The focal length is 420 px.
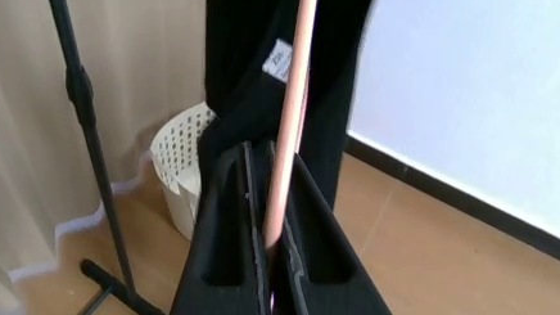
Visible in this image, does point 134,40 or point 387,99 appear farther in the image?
point 387,99

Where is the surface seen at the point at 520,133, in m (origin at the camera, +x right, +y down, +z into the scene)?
(0.698, -0.070, 1.320)

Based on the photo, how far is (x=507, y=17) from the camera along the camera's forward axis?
1162mm

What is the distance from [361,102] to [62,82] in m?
1.00

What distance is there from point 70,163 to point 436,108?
1.14m

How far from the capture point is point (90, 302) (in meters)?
1.16

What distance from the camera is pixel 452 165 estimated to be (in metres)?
1.51

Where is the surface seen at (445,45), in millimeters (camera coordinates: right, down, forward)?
(470, -322, 1289)

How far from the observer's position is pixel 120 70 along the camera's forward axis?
3.651ft

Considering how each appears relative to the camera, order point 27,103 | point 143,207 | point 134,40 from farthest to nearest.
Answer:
point 143,207
point 134,40
point 27,103

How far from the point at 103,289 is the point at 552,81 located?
1.38 meters

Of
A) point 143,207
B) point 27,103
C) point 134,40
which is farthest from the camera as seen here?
point 143,207

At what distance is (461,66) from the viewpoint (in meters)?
1.30

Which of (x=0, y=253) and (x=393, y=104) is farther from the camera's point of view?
(x=393, y=104)

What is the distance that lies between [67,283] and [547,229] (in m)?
1.55

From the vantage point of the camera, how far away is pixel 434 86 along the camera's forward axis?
1.38 meters

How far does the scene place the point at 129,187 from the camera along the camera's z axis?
1.45 m

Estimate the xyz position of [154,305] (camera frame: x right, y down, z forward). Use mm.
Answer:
(-375, 442, 1191)

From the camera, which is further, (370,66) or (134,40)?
(370,66)

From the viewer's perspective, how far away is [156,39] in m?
1.19

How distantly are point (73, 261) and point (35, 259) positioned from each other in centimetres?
11.5

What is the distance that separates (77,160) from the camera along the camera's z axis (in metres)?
1.14

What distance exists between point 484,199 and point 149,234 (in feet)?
3.77
